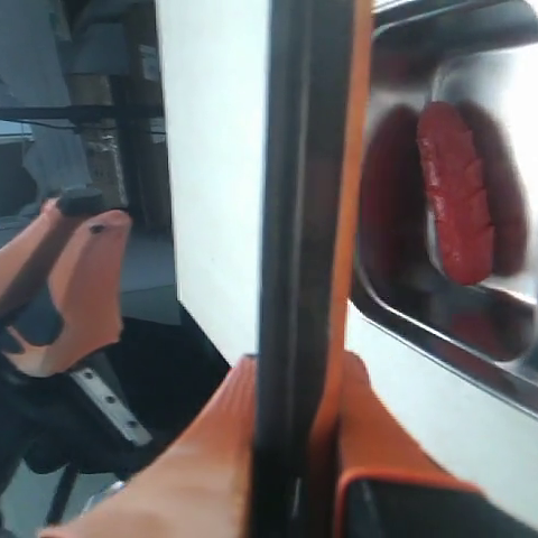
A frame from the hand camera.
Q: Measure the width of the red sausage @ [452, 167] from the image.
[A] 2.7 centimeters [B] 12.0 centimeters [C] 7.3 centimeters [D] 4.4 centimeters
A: A
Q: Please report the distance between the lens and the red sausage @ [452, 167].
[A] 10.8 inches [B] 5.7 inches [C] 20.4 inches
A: A
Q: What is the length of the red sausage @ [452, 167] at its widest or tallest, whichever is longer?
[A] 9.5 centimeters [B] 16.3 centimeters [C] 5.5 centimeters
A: A
